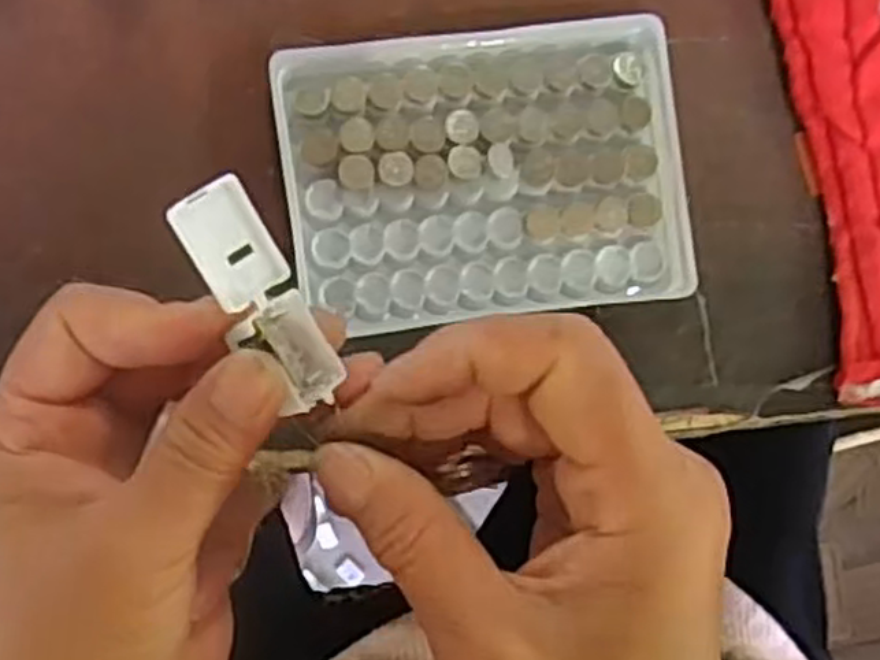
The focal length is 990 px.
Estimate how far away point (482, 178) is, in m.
0.318
